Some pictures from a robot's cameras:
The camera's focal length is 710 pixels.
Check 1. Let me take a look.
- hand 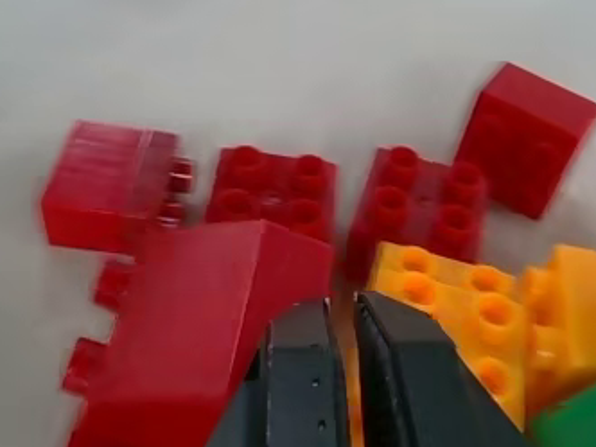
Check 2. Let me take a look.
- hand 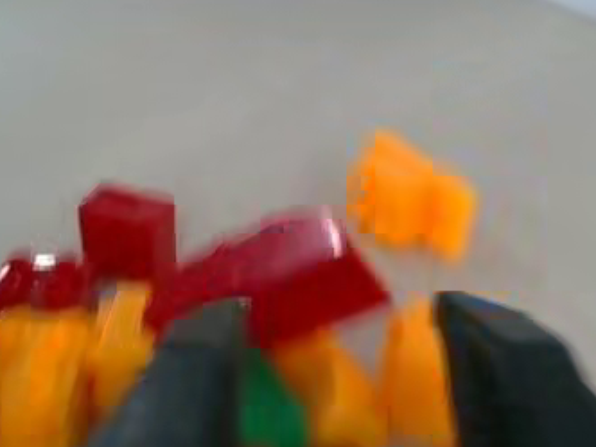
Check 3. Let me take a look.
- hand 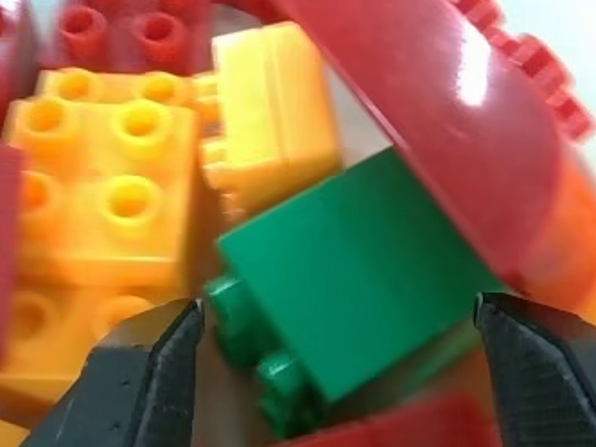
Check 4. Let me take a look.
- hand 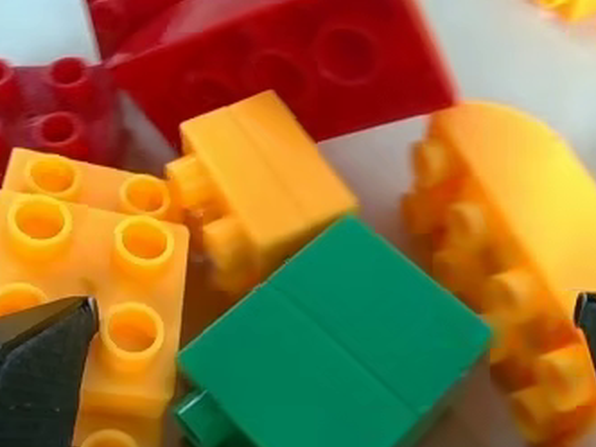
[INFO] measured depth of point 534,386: 11 cm
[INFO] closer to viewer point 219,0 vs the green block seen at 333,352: the green block seen at 333,352
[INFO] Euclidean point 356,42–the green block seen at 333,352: 5 cm
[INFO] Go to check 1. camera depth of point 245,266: 13 cm
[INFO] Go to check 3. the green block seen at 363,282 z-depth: 10 cm
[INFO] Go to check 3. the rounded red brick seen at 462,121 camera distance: 9 cm
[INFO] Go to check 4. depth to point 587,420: 11 cm
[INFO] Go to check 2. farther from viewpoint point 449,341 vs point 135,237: point 135,237
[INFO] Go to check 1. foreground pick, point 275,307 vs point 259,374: point 259,374
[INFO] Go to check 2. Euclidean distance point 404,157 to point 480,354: 24 cm
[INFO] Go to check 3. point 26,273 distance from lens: 11 cm
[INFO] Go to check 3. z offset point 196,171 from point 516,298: 3 cm
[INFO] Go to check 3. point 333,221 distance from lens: 11 cm
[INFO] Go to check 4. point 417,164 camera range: 13 cm
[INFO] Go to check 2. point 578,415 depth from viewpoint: 7 cm
